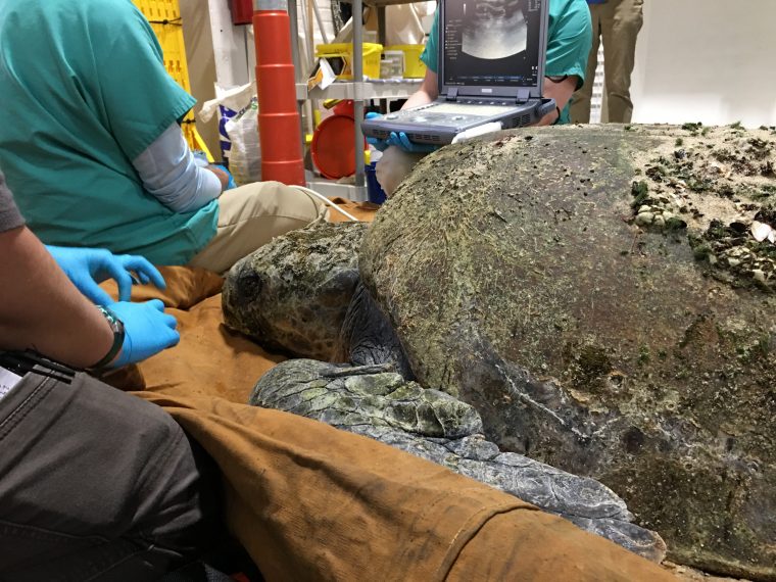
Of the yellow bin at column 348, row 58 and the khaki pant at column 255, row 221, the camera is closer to the khaki pant.
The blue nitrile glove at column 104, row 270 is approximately 0.3 feet in width.
